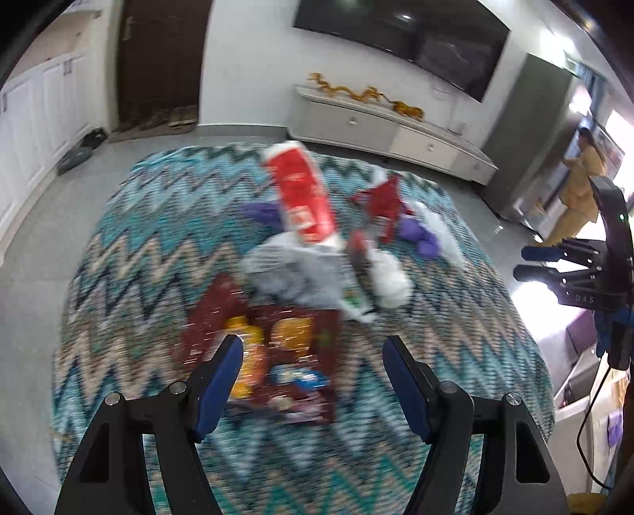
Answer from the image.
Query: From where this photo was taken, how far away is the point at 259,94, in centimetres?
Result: 117.2cm
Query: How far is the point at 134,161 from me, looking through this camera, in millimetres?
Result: 1070mm
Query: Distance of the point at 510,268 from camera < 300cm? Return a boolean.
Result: true
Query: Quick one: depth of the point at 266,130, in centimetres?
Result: 139.1cm
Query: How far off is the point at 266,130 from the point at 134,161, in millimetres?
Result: 883mm
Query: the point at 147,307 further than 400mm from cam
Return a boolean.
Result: false
